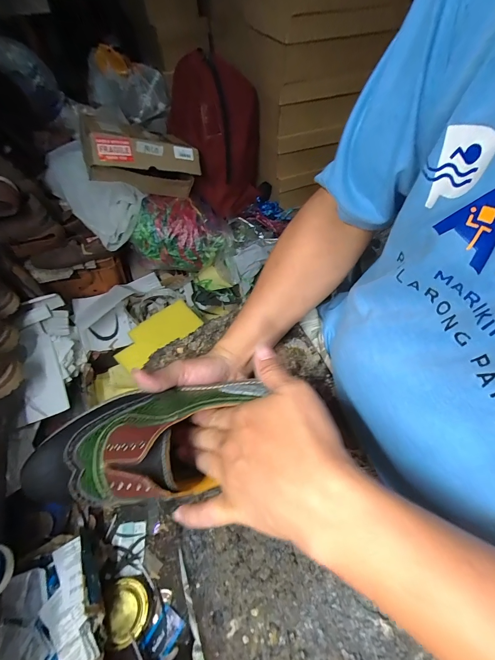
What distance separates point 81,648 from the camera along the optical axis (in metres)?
0.485

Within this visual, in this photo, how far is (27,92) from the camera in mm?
744

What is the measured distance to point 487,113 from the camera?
0.155m

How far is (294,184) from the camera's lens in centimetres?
92.4

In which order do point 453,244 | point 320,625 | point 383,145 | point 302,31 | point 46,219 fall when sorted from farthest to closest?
point 46,219 → point 302,31 → point 320,625 → point 383,145 → point 453,244

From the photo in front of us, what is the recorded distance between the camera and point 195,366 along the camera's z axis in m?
0.319

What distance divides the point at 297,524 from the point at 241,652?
22.2cm

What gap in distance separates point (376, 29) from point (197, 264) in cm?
68.3

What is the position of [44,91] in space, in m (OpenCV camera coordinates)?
(-0.557, -0.652, 0.790)

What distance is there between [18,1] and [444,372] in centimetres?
123.9

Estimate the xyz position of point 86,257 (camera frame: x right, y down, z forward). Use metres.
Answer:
(-0.443, -0.201, 0.797)

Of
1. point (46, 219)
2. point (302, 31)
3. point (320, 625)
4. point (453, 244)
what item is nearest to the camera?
point (453, 244)

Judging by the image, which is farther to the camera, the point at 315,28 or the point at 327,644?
the point at 315,28

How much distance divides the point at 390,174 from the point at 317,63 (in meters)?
0.608

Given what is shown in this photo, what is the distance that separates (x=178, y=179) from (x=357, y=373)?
71.4cm

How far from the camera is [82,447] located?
0.886 ft

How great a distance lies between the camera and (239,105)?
2.695 ft

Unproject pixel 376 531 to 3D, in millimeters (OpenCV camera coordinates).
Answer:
(66, 103, 148)

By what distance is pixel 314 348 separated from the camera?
0.373 meters

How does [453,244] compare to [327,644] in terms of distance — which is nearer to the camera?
[453,244]

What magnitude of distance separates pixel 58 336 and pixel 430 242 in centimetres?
84.5

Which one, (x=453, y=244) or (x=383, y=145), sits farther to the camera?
(x=383, y=145)

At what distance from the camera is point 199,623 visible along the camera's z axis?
29.6 centimetres
